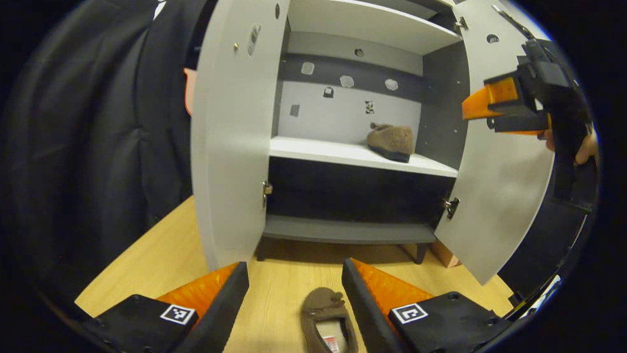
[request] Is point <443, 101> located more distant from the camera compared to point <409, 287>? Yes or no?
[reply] yes
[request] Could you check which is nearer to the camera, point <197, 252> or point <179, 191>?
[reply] point <197, 252>
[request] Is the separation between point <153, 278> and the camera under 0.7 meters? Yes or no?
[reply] yes
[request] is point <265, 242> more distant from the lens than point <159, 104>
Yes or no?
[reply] no
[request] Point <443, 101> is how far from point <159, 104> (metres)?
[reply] 1.188 meters
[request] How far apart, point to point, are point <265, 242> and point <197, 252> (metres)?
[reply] 0.213 meters
